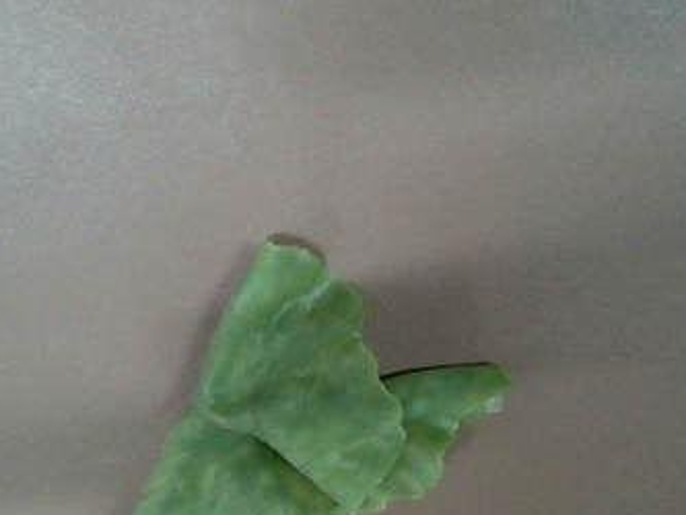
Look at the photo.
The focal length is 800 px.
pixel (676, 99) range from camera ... 23.6 cm
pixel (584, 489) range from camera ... 26.5 cm
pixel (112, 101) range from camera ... 22.9 cm
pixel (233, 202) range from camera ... 23.8 cm
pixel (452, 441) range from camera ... 25.9 cm
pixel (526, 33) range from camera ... 23.0 cm
